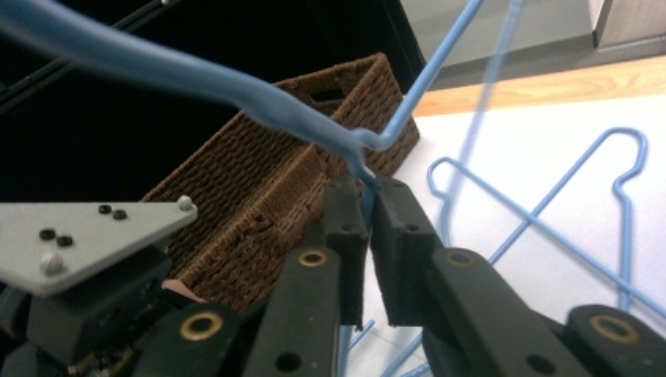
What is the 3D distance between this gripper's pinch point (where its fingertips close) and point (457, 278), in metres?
0.053

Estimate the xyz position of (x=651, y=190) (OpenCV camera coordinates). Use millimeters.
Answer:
(231, 2, 245)

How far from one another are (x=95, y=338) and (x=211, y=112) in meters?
1.096

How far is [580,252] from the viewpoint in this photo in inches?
9.37

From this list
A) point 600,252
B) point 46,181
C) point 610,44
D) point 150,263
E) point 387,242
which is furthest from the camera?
point 610,44

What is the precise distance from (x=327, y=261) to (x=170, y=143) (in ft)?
3.674

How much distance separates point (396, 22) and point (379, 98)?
1.289 metres

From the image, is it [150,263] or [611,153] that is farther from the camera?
[611,153]

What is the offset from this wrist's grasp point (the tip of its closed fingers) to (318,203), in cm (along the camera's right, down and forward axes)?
(-2.3, 0.9, 23.8)

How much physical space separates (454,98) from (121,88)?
91.3cm

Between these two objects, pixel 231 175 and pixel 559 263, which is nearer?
pixel 559 263

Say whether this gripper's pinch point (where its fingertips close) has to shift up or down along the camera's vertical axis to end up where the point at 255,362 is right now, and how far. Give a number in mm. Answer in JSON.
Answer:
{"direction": "down", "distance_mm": 17}

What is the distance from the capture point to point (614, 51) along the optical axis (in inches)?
53.05

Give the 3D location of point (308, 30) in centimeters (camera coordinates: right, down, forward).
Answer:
(-9.2, -61.1, 132.4)

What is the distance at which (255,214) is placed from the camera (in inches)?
11.73

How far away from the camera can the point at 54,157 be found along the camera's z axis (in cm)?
89.0

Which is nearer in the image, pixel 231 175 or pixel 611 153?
pixel 611 153

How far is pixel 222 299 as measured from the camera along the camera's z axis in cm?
29.5

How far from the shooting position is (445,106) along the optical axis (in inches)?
19.54

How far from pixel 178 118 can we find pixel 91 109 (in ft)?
0.729

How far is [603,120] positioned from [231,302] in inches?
14.82

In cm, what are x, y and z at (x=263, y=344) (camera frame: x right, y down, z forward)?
(-1.0, 2.2, 4.8)

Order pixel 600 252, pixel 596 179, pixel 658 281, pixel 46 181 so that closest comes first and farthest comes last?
pixel 658 281 → pixel 600 252 → pixel 596 179 → pixel 46 181

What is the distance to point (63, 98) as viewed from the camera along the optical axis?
886 mm

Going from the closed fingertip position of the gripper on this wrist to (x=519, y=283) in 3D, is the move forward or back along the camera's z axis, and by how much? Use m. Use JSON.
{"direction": "forward", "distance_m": 0.135}

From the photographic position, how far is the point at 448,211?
332 millimetres

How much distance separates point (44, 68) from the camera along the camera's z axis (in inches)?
34.03
